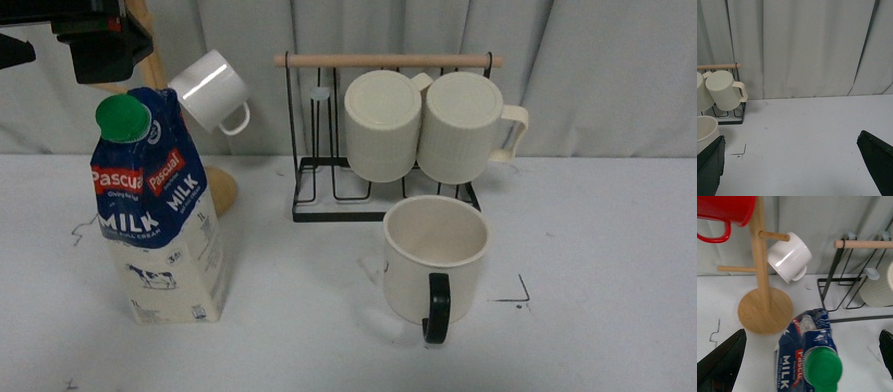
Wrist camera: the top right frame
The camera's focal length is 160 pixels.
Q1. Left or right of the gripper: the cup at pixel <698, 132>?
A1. Left.

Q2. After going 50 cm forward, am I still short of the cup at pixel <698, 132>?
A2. No.

